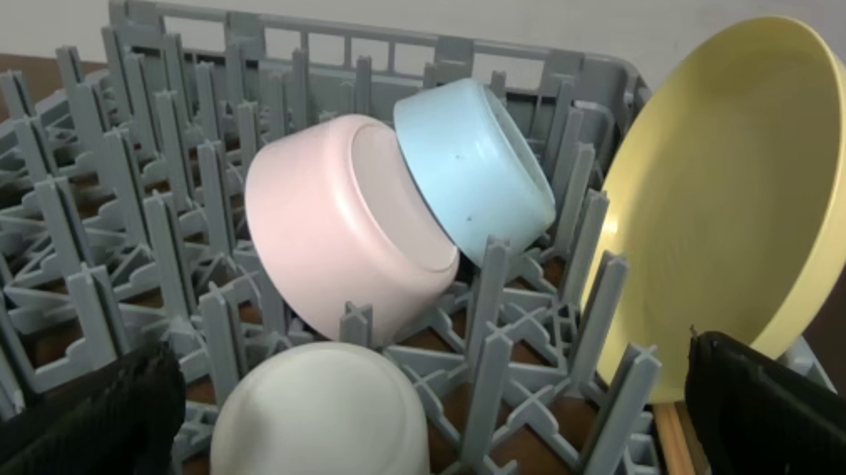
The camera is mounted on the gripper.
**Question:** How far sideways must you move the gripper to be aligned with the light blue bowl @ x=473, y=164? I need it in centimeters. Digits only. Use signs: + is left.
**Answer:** -2.4

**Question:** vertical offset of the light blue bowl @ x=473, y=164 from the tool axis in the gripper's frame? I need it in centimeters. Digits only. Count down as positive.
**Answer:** 4.2

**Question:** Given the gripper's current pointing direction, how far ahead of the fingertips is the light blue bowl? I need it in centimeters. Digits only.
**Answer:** 17.5

